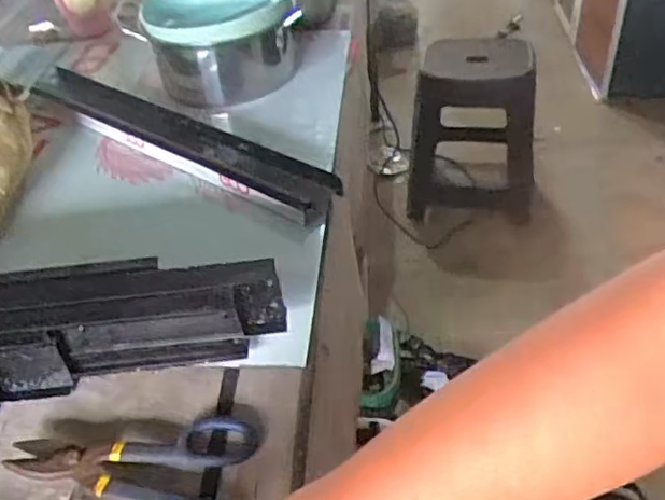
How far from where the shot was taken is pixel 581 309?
332 mm

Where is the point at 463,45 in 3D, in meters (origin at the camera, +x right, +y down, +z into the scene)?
(0.357, -0.557, 1.814)

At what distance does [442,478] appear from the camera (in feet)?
1.102

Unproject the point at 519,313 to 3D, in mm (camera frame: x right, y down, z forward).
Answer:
(541, 182, 1924)

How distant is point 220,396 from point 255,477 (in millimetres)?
81

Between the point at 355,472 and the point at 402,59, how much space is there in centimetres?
251.6

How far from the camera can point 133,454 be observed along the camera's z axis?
533 mm

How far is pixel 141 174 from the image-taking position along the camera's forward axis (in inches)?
33.73

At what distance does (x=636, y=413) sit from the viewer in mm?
301

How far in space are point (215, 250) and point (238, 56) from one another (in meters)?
0.333

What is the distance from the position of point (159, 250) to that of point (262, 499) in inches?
15.12

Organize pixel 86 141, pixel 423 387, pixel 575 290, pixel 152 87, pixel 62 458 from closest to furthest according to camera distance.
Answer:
pixel 62 458
pixel 86 141
pixel 152 87
pixel 423 387
pixel 575 290

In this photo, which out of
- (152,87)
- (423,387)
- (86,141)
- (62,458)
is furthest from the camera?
(423,387)

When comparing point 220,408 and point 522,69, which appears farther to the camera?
point 522,69

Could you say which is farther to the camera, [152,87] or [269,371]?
[152,87]

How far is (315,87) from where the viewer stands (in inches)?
37.61

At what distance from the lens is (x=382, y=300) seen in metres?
1.894

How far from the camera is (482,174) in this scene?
2212 millimetres

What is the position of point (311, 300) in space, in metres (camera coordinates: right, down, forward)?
(-0.021, 0.050, 0.662)

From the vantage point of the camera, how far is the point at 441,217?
1.895m

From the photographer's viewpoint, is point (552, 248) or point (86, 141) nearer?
point (86, 141)

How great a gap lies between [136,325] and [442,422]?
12.83 inches

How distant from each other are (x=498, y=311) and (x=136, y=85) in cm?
124.7
